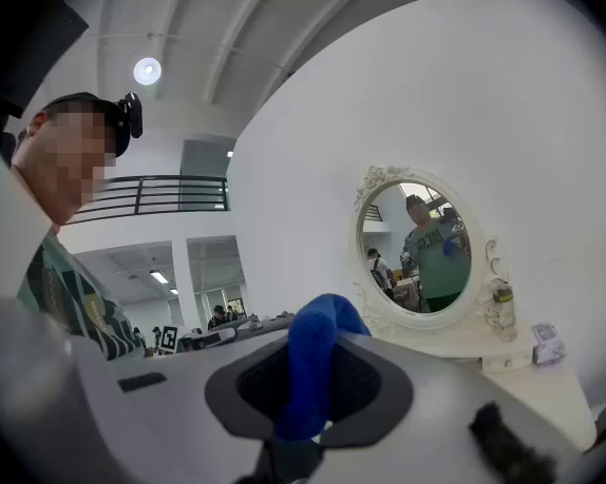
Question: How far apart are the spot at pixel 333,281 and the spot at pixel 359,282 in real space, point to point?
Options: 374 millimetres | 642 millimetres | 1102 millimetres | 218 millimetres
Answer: 218 millimetres

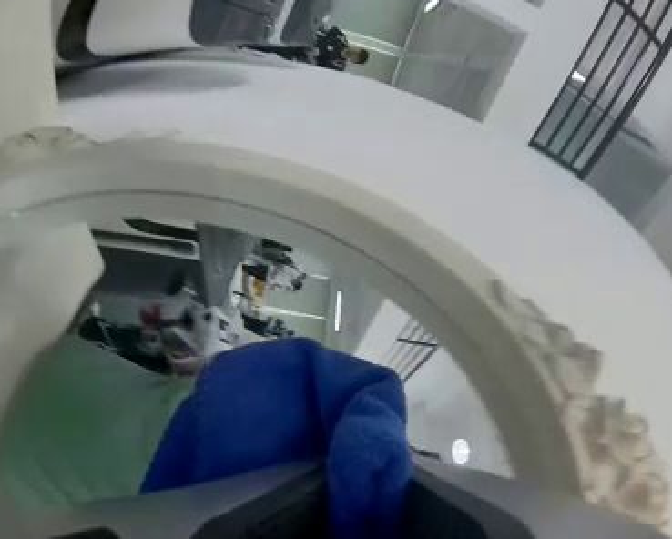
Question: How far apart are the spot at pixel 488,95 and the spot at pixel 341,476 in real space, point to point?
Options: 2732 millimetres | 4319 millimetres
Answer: 2732 millimetres

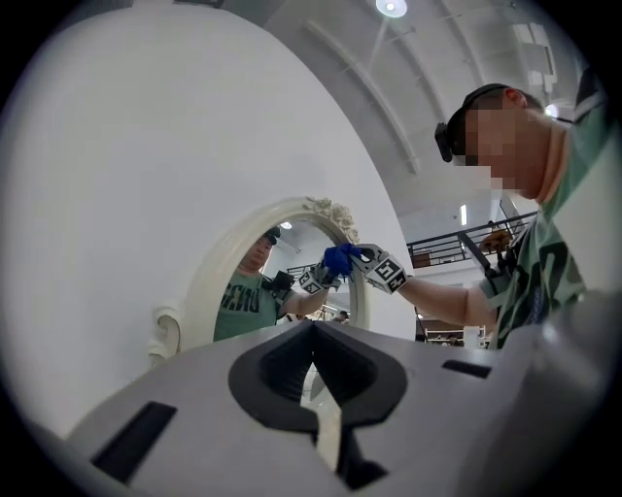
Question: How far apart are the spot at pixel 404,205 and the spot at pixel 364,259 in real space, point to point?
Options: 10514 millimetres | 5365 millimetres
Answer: 5365 millimetres

